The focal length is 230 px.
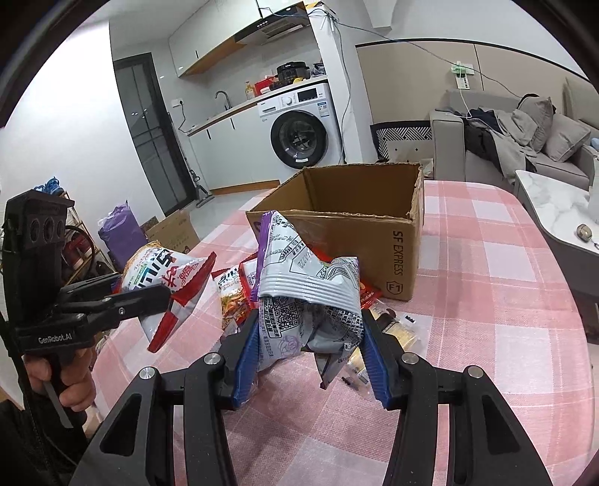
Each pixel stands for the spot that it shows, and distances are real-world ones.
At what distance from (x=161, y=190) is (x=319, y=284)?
111.94 inches

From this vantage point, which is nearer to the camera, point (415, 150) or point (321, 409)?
point (321, 409)

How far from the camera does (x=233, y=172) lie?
2.346 metres

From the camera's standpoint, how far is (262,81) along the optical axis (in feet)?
5.947

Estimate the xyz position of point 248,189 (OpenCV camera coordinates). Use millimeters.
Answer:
(-699, -786, 2422)

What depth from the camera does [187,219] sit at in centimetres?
144.7

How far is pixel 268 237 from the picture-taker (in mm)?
119

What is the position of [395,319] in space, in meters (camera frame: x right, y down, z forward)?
(0.083, 0.058, 0.210)

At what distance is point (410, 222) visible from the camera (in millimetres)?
174

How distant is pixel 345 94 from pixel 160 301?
174.2cm

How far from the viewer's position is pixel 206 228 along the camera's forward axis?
6.314 ft

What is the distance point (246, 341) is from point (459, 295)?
23.6 centimetres

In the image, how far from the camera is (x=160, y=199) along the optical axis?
7.206 feet

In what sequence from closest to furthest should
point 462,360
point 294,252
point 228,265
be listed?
point 294,252
point 462,360
point 228,265

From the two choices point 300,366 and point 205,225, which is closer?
point 300,366

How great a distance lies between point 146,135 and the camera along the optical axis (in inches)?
71.73

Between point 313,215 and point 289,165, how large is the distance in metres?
1.786
